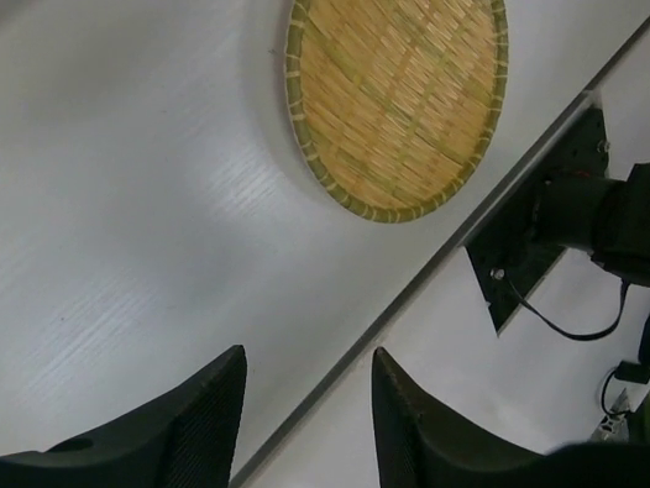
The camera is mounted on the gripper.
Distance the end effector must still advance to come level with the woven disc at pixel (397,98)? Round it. 21 cm
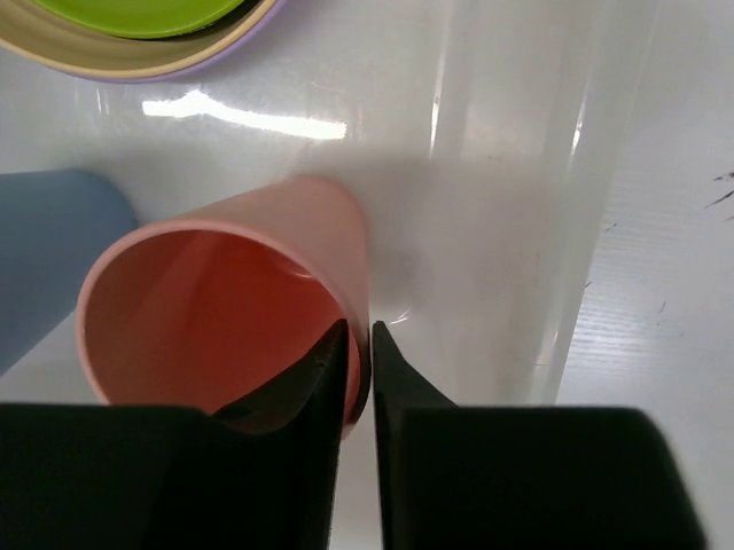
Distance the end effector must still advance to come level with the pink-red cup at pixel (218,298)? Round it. 3 cm
